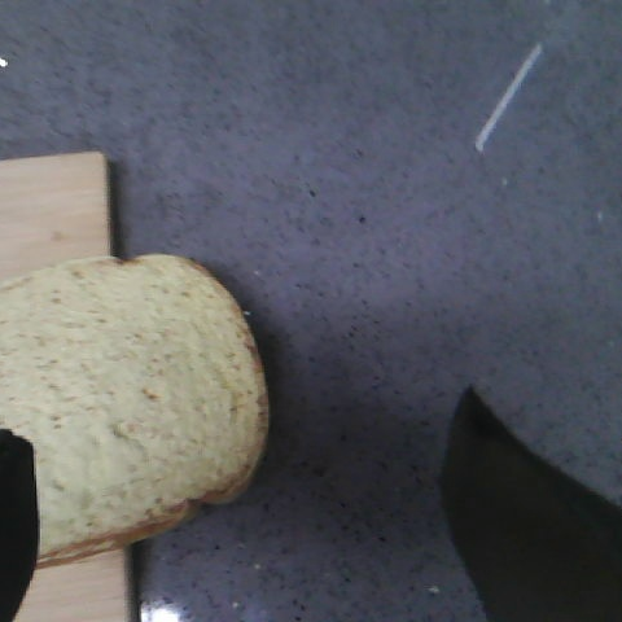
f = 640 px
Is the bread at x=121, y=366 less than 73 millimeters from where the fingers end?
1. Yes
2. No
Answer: 2
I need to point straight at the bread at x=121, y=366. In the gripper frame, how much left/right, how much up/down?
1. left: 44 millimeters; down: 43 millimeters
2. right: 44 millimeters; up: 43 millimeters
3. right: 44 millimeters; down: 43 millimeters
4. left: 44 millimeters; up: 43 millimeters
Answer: 1
